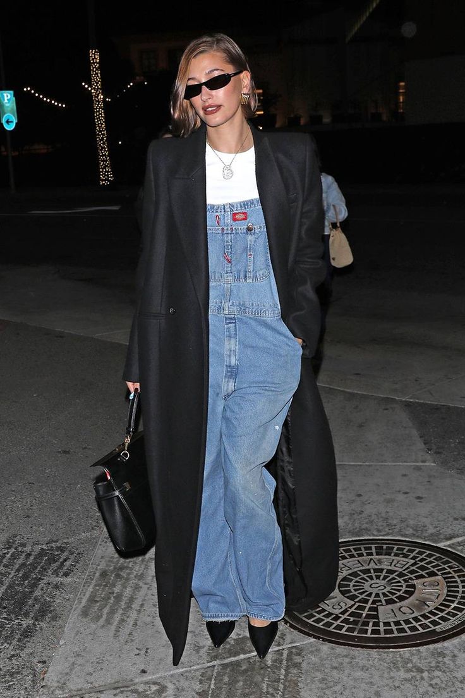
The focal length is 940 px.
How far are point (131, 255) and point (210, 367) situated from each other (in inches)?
448

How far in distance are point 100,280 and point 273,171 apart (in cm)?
902

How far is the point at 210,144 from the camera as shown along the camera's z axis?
3.12 metres

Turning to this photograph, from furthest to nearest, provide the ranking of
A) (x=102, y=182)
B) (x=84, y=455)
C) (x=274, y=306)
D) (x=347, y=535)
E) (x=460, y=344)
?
(x=102, y=182)
(x=460, y=344)
(x=84, y=455)
(x=347, y=535)
(x=274, y=306)

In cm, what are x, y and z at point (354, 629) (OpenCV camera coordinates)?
(44, 101, 336)

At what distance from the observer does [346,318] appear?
899 cm

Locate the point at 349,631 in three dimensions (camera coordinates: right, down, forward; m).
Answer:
(0.42, 1.01, 3.35)

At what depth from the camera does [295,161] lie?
10.1 feet

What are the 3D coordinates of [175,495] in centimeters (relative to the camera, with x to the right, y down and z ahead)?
(-19, 49, 315)

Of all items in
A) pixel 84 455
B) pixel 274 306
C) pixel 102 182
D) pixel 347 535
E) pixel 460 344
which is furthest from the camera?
pixel 102 182

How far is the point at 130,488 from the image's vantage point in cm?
319

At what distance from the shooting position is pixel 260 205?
302 cm

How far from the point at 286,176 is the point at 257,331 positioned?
517mm

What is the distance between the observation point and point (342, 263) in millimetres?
7469

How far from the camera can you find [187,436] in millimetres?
3102

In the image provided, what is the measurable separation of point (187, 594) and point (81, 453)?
251 centimetres

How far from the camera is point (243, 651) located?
10.7 feet

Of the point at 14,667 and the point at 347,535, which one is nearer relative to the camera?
the point at 14,667

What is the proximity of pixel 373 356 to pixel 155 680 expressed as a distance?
15.2 feet

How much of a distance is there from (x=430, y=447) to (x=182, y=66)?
2992 mm

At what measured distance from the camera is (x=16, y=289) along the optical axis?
11383mm

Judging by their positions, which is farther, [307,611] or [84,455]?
[84,455]

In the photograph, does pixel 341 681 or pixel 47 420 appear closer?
pixel 341 681
